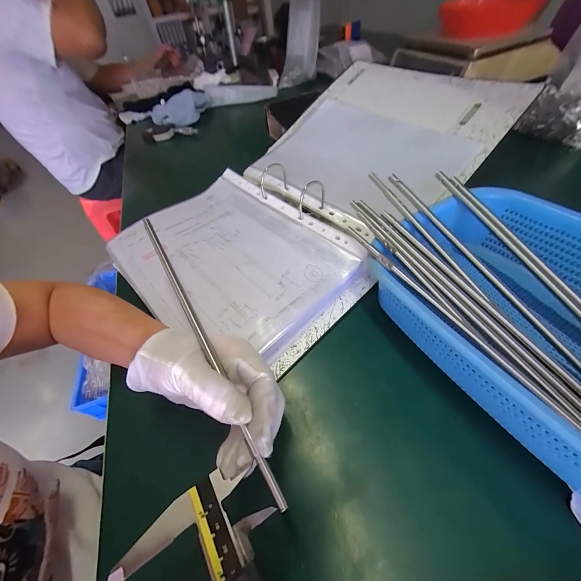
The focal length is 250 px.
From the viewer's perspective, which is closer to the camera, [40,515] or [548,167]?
[40,515]

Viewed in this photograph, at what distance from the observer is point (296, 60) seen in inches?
29.51

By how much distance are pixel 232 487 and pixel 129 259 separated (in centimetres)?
31.2

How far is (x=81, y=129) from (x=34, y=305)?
86.5 cm

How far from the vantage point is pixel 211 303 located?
28.6 cm

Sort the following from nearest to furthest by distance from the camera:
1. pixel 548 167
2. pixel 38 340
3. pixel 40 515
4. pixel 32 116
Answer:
pixel 40 515
pixel 38 340
pixel 548 167
pixel 32 116

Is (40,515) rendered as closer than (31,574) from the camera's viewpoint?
No

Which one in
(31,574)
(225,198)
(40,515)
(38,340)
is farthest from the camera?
(225,198)

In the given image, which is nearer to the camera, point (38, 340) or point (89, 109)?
point (38, 340)

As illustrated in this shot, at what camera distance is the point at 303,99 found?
0.549 m

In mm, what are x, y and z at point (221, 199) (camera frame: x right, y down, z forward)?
(-114, -151, 419)

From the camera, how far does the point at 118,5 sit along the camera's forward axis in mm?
1701

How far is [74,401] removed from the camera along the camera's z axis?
76.9cm

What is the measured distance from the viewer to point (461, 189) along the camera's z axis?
0.283 meters

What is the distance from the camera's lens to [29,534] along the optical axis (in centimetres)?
17.8

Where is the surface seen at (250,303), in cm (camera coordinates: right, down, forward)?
(-4.4, 1.5, 28.4)

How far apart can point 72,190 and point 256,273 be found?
101.6 cm

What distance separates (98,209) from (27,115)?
34.0cm

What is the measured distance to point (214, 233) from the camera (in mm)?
368

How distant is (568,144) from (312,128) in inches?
17.43

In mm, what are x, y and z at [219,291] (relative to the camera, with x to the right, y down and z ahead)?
(-83, 1, 296)

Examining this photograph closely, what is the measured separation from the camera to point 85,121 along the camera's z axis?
2.634ft

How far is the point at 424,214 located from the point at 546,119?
0.410 meters
